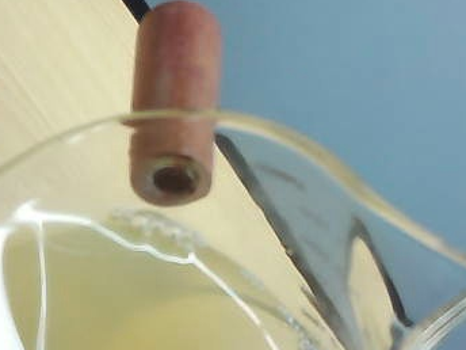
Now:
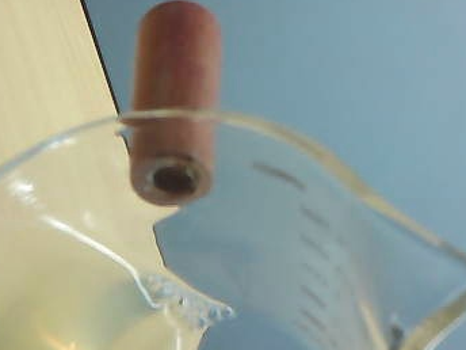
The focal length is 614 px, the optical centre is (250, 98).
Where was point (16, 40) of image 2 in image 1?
[85, 73]
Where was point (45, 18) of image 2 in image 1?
[106, 45]
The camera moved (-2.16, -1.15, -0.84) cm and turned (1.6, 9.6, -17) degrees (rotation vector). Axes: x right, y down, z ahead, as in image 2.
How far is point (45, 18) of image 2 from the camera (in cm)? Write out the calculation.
Match in image 1: (106, 45)
Lens distortion: small
Corrected for the turn = (106, 45) rotated by (-1.6, -9.6, 17) degrees = (15, 2)
Disparity in x = 15 - 45 = -30 px
Pixels from centre = 15 - 250 = -235 px
Depth = (focal length * move right - pixels from centre * move ahead) / disparity = (614 * (-2.16) - (-235) * (-0.84)) / (-30) = (-1326.24 - 197.4) / (-30) = -1523.64 / (-30) = 50.8 cm
